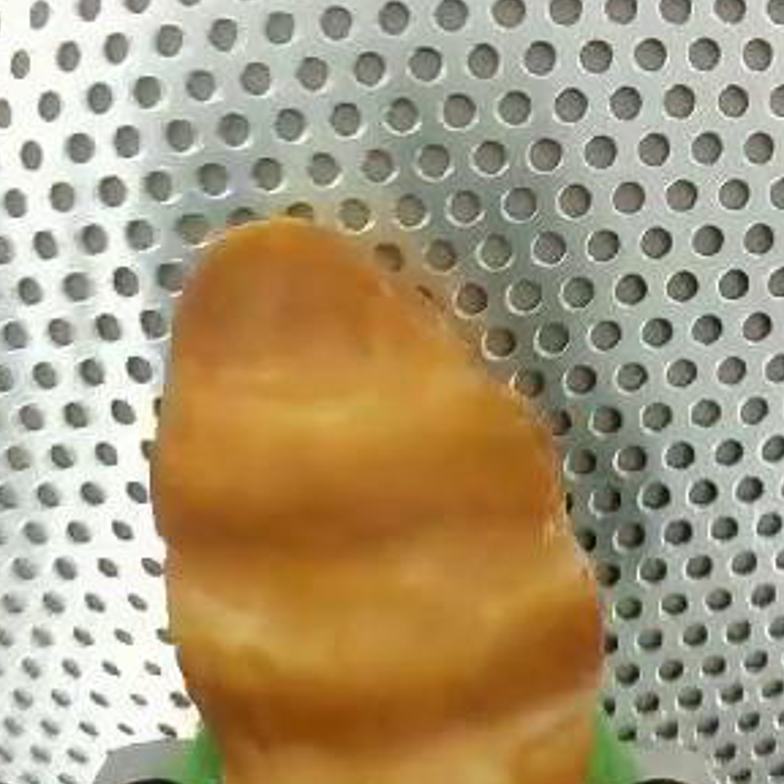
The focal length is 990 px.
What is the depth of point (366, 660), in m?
0.09
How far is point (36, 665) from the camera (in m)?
0.17
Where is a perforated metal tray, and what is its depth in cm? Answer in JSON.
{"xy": [771, 77], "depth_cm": 13.4}
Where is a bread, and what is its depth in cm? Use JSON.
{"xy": [385, 613], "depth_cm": 9.5}
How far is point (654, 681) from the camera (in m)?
0.17
